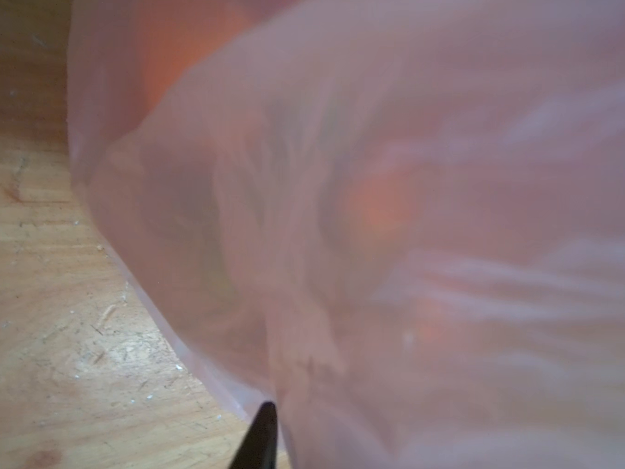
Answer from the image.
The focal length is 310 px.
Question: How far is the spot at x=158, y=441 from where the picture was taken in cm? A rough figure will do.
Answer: 21

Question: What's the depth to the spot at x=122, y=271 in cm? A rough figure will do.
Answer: 18

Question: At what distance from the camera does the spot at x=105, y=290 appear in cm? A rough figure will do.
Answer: 18

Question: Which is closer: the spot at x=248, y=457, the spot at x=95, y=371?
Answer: spot at x=248, y=457

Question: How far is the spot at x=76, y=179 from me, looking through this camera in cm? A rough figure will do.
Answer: 16

